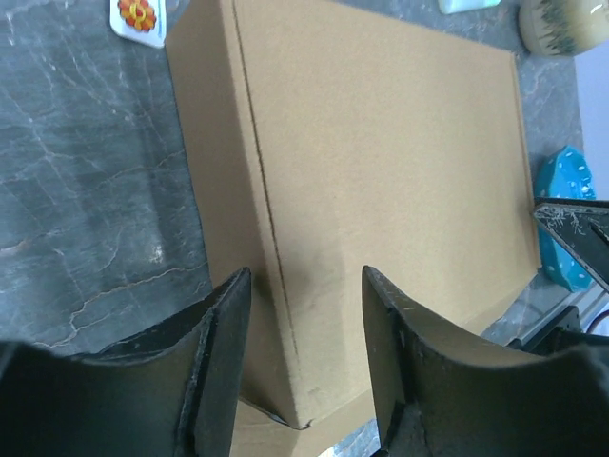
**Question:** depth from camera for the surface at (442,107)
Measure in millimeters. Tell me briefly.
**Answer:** From the viewpoint of this photo, the surface at (442,107) is 226 mm away.

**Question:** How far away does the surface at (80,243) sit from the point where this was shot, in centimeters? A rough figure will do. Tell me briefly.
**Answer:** In this image, the depth of the surface at (80,243) is roughly 16 cm.

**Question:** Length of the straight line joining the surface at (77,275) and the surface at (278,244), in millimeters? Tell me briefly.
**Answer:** The surface at (278,244) lies at a distance from the surface at (77,275) of about 87 mm.

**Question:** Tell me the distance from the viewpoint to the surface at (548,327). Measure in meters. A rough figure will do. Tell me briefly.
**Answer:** The surface at (548,327) sits 0.46 m from the camera.

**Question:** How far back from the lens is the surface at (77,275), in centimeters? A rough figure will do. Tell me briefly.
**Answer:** The distance from the camera to the surface at (77,275) is 16 cm.

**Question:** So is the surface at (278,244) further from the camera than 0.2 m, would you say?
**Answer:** no

